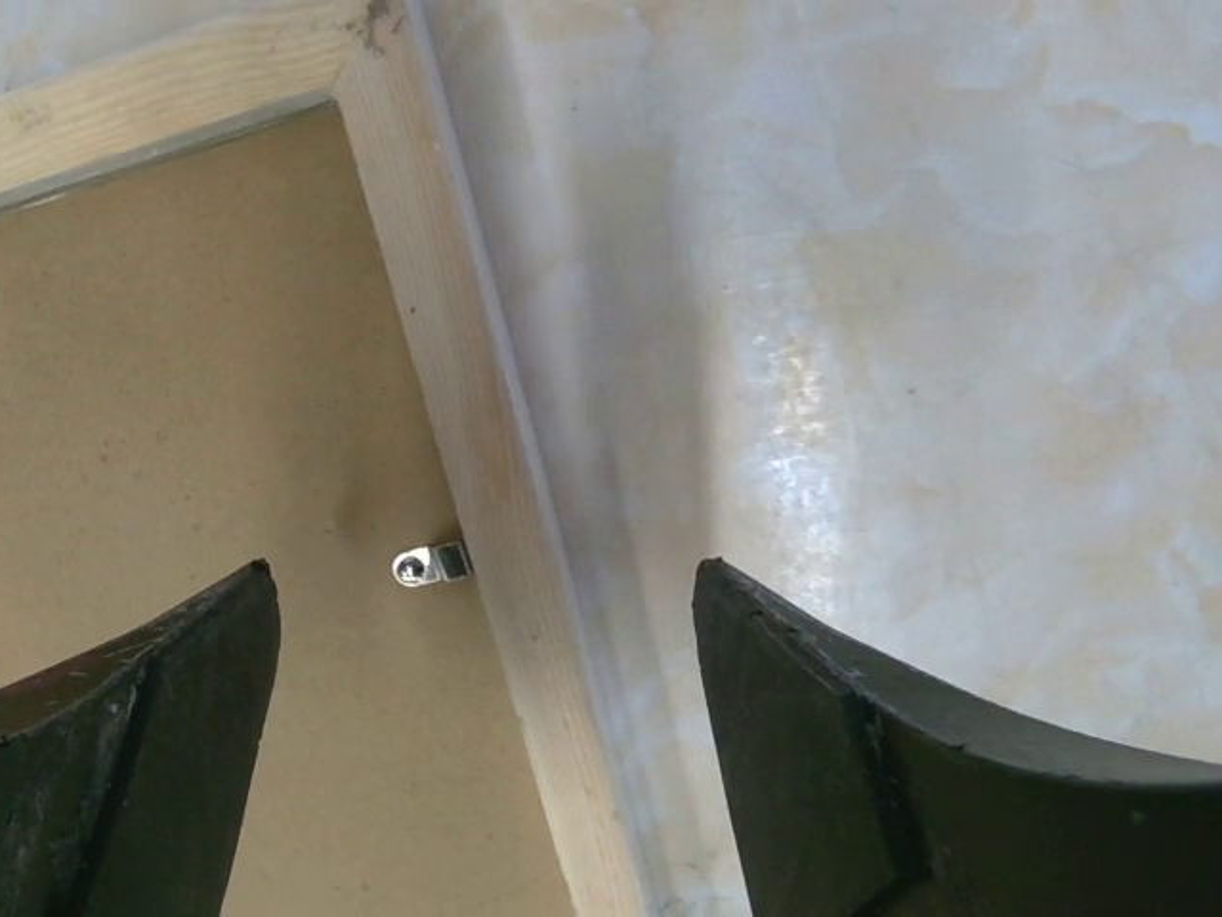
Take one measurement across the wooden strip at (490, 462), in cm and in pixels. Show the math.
True size ≈ 1.7 cm
Edges: (447, 474), (535, 451)
Size in the image = sqrt((535 - 447)^2 + (474 - 451)^2) = 91 px
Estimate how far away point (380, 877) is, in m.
0.195
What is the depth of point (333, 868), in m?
0.194
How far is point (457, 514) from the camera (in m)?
0.165
